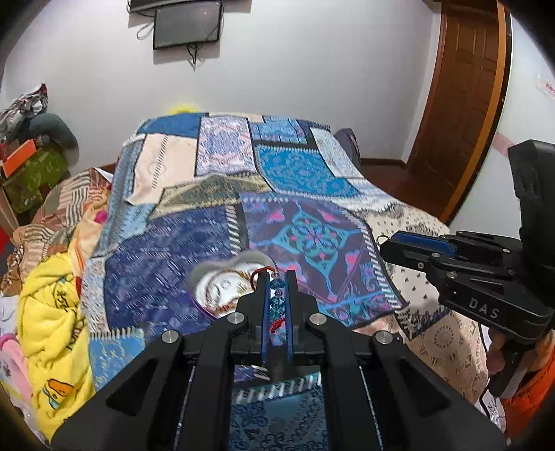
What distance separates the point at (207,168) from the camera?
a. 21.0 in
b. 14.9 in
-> a.
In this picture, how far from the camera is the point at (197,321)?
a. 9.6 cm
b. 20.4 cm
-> b.
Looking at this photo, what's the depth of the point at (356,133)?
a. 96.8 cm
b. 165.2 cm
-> b.
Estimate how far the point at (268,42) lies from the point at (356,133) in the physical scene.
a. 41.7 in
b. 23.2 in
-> a.
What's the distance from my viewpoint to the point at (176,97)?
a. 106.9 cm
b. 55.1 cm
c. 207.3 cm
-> a.
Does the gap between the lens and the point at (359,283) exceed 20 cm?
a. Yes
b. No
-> a.
